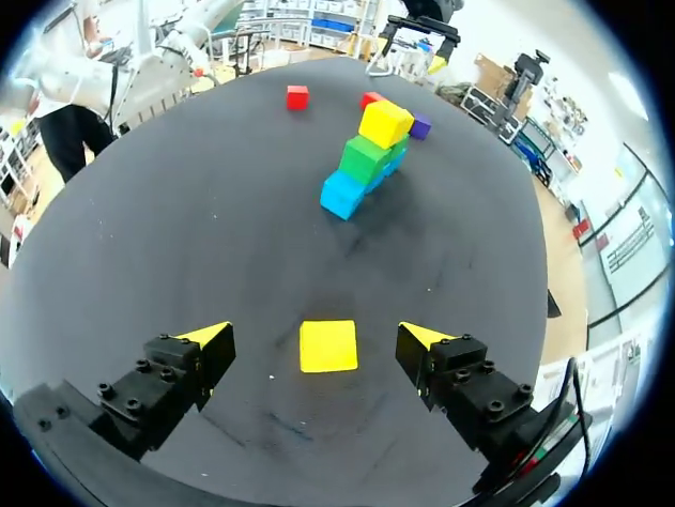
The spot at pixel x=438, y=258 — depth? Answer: 20.7 centimetres
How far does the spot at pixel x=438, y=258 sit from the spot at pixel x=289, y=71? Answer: 48.3 centimetres
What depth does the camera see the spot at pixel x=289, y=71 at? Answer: 37.1 centimetres
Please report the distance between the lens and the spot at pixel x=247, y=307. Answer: 14.7 centimetres
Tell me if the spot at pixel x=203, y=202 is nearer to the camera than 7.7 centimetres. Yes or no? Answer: no
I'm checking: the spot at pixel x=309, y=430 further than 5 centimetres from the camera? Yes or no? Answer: yes
